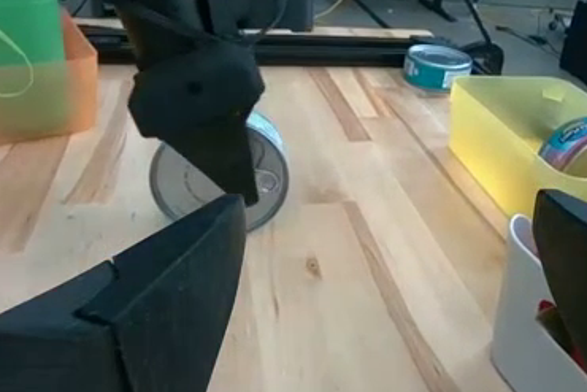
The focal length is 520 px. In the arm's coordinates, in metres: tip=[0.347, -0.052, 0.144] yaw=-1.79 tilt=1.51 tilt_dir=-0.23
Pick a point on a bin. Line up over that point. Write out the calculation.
Bin: at (498, 153)
Going straight down, the gripper lands: below the image
Gap right in the image ~ 0.114 m
Gap up in the image ~ 0.271 m
Image right, in the arm's axes = (cos(yaw), sin(yaw)) = (cos(-1.79), sin(-1.79)) = (-0.217, -0.976)
Image up, in the arm's axes = (-sin(yaw), cos(yaw)) = (0.976, -0.217)
Move = gap right * image right + gap up * image up = 0.114 * (-0.217, -0.976) + 0.271 * (0.976, -0.217) = (0.240, -0.170) m
Goal = tip + move = (0.347, -0.052) + (0.240, -0.170) = (0.587, -0.222) m
Distance to move = sqrt(0.240**2 + (-0.170)**2) = 0.294 m
Lined up to begin with (within 0.02 m)? 0.294 >= 0.02, so no
